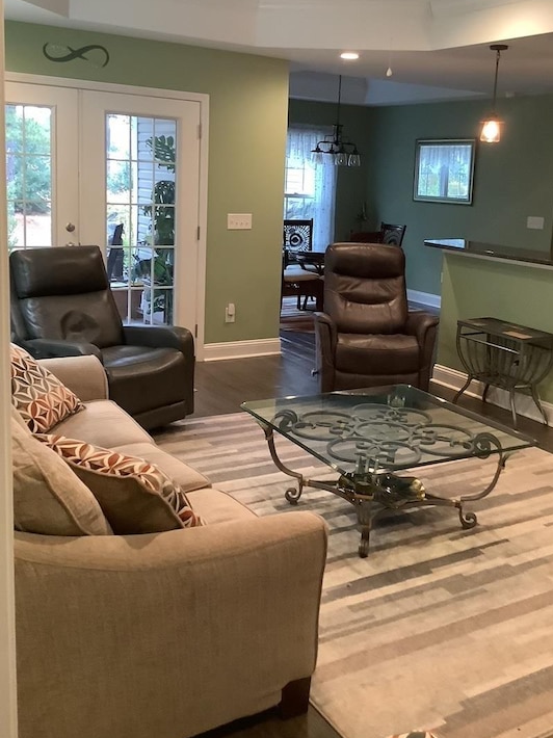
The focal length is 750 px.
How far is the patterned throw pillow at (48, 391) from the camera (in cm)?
290.8
